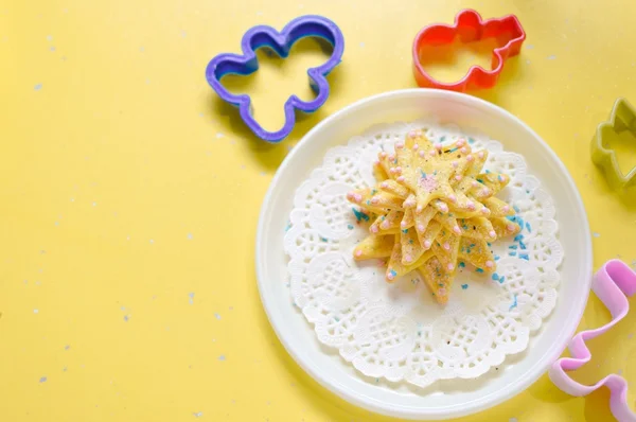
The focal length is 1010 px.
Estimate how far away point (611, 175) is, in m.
0.62
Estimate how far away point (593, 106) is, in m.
0.64
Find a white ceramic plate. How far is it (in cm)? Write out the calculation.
Position in the image: (441, 391)
Edge pixels: (269, 188), (578, 321)
Size in the image = √((578 − 269)² + (321 − 188)²) = 336 px
Physical size ≈ 20.1 cm
Distance from the camera = focal length × physical size ÷ size in the image = 1010 × 20.1 ÷ 336 = 60.4 cm
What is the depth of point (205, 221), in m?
0.63
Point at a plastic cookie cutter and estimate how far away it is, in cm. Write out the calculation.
Position in the image: (282, 51)
Edge pixels: (224, 100), (339, 31)
Size in the image = √((339 − 224)² + (100 − 31)²) = 134 px
Physical size ≈ 8.7 cm
Distance from the camera = focal length × physical size ÷ size in the image = 1010 × 8.7 ÷ 134 = 65.6 cm
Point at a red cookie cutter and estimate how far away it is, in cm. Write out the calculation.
Position in the image: (470, 34)
Edge pixels: (413, 64), (524, 32)
Size in the image = √((524 − 413)² + (64 − 32)²) = 116 px
Physical size ≈ 7.4 cm
Distance from the camera = focal length × physical size ÷ size in the image = 1010 × 7.4 ÷ 116 = 64.4 cm
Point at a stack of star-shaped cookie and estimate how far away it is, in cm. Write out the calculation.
Position in the image: (434, 211)
Edge pixels: (351, 192), (512, 234)
Size in the image = √((512 − 351)² + (234 − 192)²) = 166 px
Physical size ≈ 9.5 cm
Distance from the camera = focal length × physical size ÷ size in the image = 1010 × 9.5 ÷ 166 = 57.8 cm
